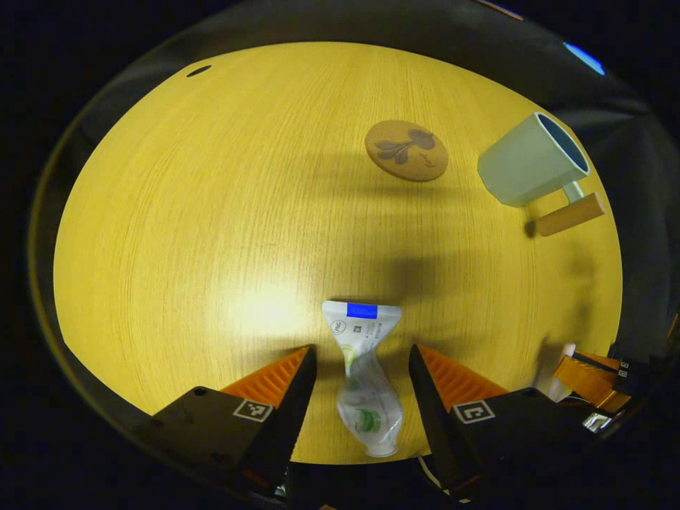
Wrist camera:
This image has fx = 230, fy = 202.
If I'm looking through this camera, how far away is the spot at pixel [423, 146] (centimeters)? about 17.6 centimetres
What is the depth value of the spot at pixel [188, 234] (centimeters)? about 14.7 centimetres
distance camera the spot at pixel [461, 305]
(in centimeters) about 15.3 centimetres
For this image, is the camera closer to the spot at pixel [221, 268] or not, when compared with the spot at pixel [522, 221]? yes
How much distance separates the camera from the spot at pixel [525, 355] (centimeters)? about 14.6 centimetres
